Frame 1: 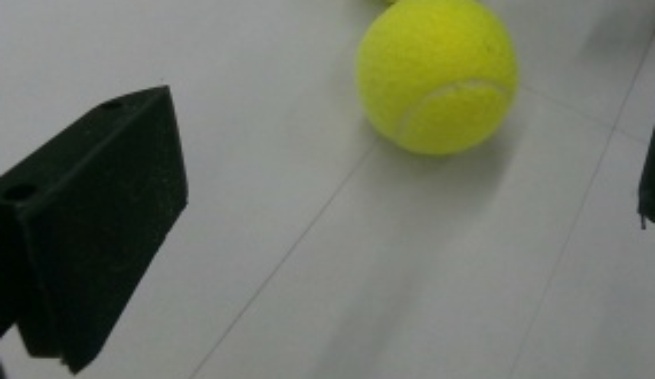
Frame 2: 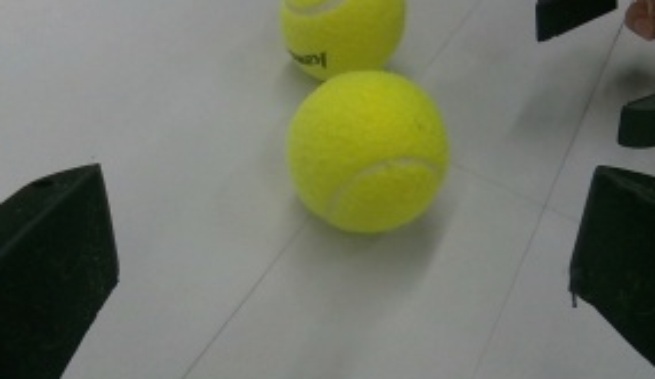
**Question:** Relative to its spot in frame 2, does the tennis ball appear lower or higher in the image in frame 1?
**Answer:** higher

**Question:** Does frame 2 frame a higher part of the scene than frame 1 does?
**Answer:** yes

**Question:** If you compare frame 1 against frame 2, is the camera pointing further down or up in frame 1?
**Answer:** down

